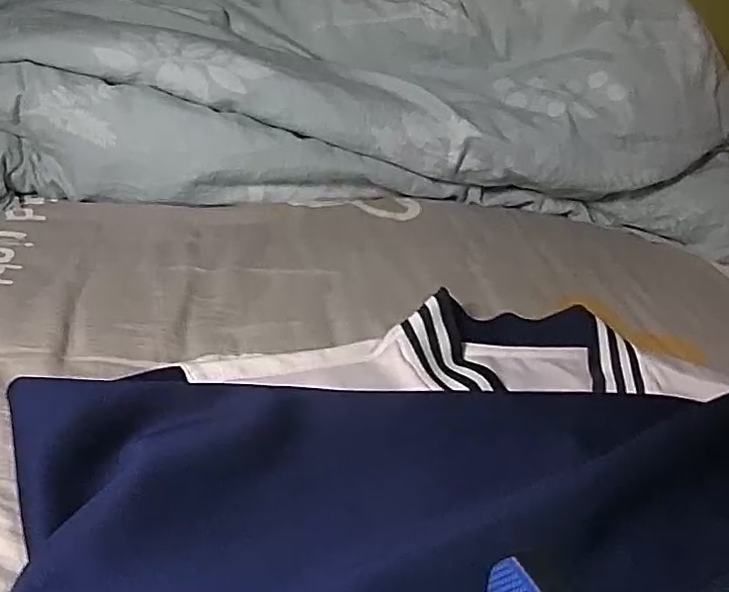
Operator: Which is at less depth: pixel (331, 434) or the rumpled pale-blue duvet at (232, 82)? (Use "None" if it's out of view.)
Robot: Closer: pixel (331, 434)
Operator: depth from camera for pixel (433, 132)
Robot: Close to 58.6 cm.
Operator: How far is it from pixel (215, 437) over to pixel (592, 566)?
Robot: approx 17.8 cm
Operator: closer to camera: pixel (16, 552) or the navy-and-white jersey at (331, 508)? (Use "None" if it's out of view.)
Robot: Closer: pixel (16, 552)
